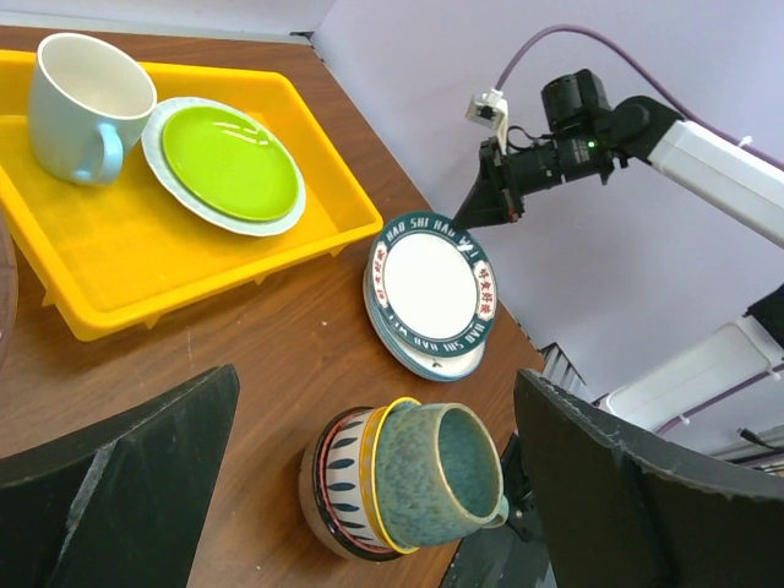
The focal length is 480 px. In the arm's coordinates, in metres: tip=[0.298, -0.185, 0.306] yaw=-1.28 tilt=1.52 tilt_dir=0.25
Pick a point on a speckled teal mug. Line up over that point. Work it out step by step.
Speckled teal mug: pixel (439, 480)
Spot straight below the gripper: (123, 539)
Gap right in the image ≈ 0.158 m
Gap up in the image ≈ 0.033 m
Image right, in the arm's axes = (cos(yaw), sin(yaw)) = (cos(-1.28), sin(-1.28)) = (0.287, -0.958)
Image up, in the arm's axes = (-sin(yaw), cos(yaw)) = (0.958, 0.287)
Move = gap right · image right + gap up · image up = 0.158 · (0.287, -0.958) + 0.033 · (0.958, 0.287) = (0.077, -0.142) m
New position = tip + move = (0.298, -0.185) + (0.077, -0.142) = (0.375, -0.327) m
Length of the move = √(0.077² + (-0.142)²) = 0.162 m
Lined up before the move (within 0.02 m)? 0.162 ≥ 0.02, so no
